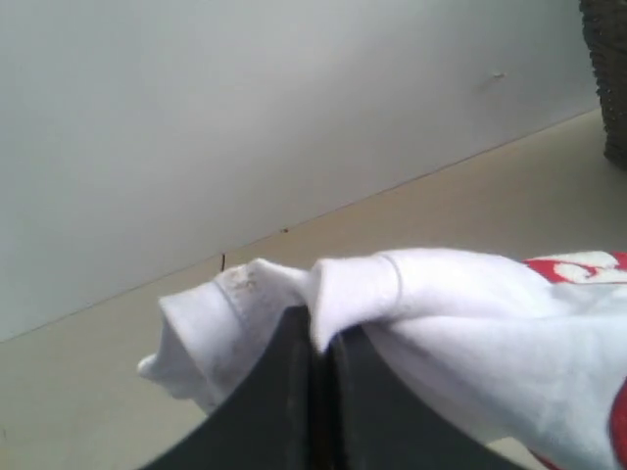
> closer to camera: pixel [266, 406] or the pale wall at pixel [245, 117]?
pixel [266, 406]
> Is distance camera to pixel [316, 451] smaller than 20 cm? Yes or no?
yes
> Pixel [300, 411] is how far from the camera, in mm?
74 mm
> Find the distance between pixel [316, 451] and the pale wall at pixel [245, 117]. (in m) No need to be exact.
0.61 m
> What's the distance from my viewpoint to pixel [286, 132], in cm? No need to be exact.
69 cm
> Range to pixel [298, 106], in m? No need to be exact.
0.66 m
